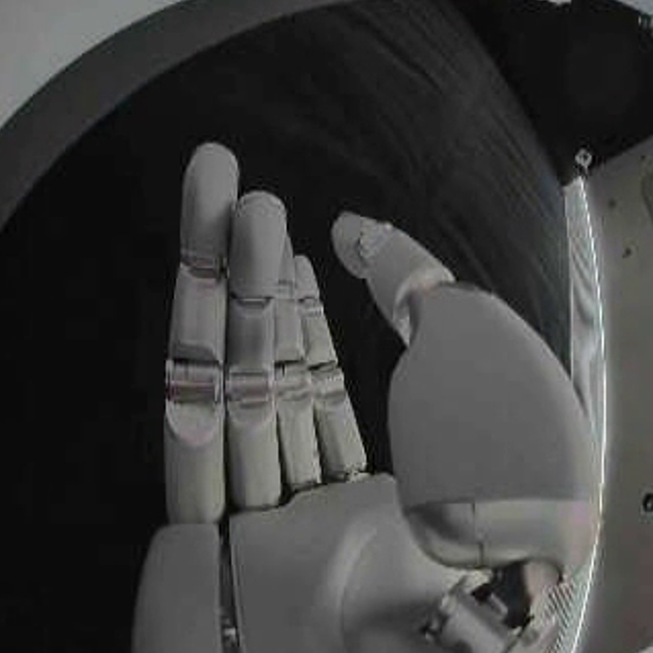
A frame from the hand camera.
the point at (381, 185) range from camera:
82 cm
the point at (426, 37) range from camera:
119 cm
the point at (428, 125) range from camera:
101 cm
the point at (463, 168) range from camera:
108 cm
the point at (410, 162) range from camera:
91 cm
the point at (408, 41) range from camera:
108 cm
